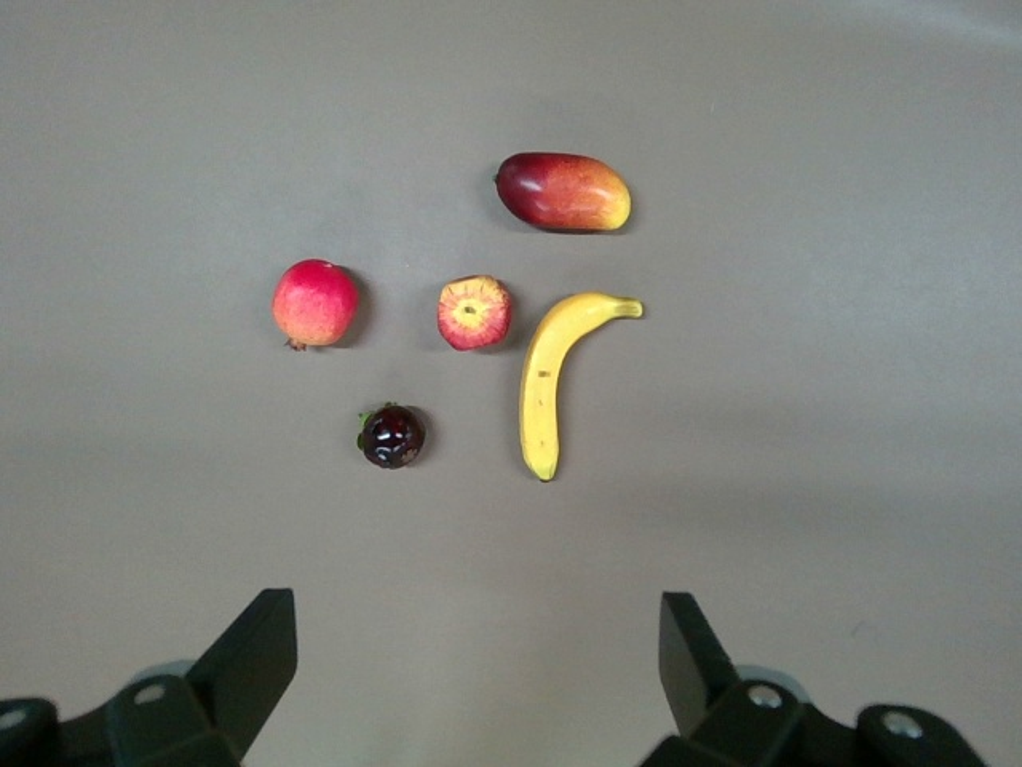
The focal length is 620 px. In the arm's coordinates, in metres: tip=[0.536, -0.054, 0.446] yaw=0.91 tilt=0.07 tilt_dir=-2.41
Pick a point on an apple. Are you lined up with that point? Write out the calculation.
Apple: at (473, 310)
Spot straight below the gripper: (535, 423)
Error right in the image ≈ -0.051 m
Error up in the image ≈ 0.103 m
Image right, in the arm's axes = (cos(yaw), sin(yaw)) = (cos(0.91), sin(0.91)) = (0.614, 0.790)
Image up, in the arm's axes = (-sin(yaw), cos(yaw)) = (-0.790, 0.614)
Move = error right × image right + error up × image up = -0.051 × (0.614, 0.790) + 0.103 × (-0.790, 0.614) = (-0.113, 0.023) m
Goal = tip + move = (0.536, -0.054) + (-0.113, 0.023) = (0.423, -0.031) m
Distance to move = √((-0.113)² + 0.023²) = 0.115 m
Lined up (within 0.02 m)? 0.115 ≥ 0.02, so no
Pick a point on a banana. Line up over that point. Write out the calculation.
Banana: at (577, 315)
Spot straight below the gripper: (535, 423)
Error right in the image ≈ 0.039 m
Error up in the image ≈ 0.099 m
Image right, in the arm's axes = (cos(yaw), sin(yaw)) = (cos(0.91), sin(0.91)) = (0.614, 0.790)
Image up, in the arm's axes = (-sin(yaw), cos(yaw)) = (-0.790, 0.614)
Move = error right × image right + error up × image up = 0.039 × (0.614, 0.790) + 0.099 × (-0.790, 0.614) = (-0.054, 0.092) m
Goal = tip + move = (0.536, -0.054) + (-0.054, 0.092) = (0.482, 0.038) m
Distance to move = √((-0.054)² + 0.092²) = 0.107 m
Lined up before the move (within 0.02 m)? 0.107 ≥ 0.02, so no
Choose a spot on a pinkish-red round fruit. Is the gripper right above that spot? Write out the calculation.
Pinkish-red round fruit: at (313, 304)
Spot straight below the gripper: (535, 423)
Error right in the image ≈ -0.192 m
Error up in the image ≈ 0.112 m
Image right, in the arm's axes = (cos(yaw), sin(yaw)) = (cos(0.91), sin(0.91)) = (0.614, 0.790)
Image up, in the arm's axes = (-sin(yaw), cos(yaw)) = (-0.790, 0.614)
Move = error right × image right + error up × image up = -0.192 × (0.614, 0.790) + 0.112 × (-0.790, 0.614) = (-0.206, -0.083) m
Goal = tip + move = (0.536, -0.054) + (-0.206, -0.083) = (0.330, -0.137) m
Distance to move = √((-0.206)² + (-0.083)²) = 0.222 m
Lined up (within 0.02 m)? 0.222 ≥ 0.02, so no
